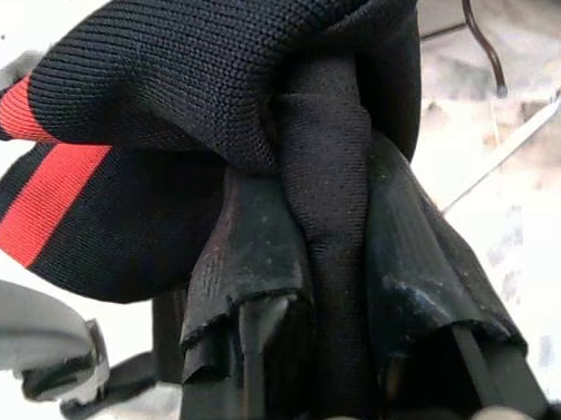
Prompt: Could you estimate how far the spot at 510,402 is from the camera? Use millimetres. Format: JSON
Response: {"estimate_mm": 69}

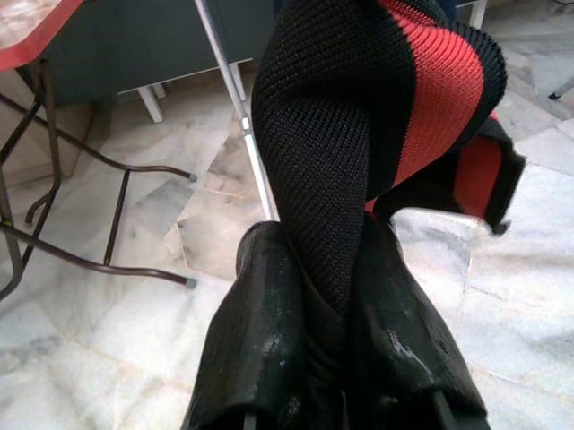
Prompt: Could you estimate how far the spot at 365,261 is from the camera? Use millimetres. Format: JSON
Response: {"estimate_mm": 67}

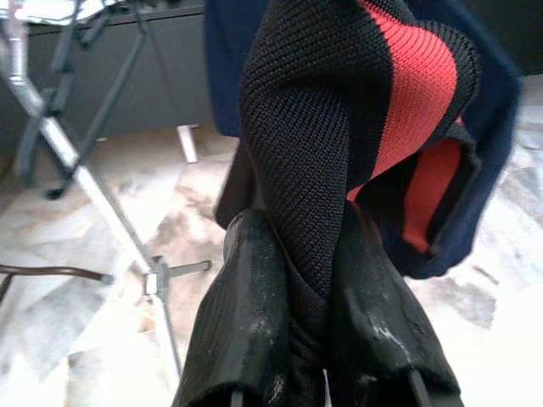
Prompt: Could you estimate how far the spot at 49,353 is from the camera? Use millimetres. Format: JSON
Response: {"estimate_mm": 799}

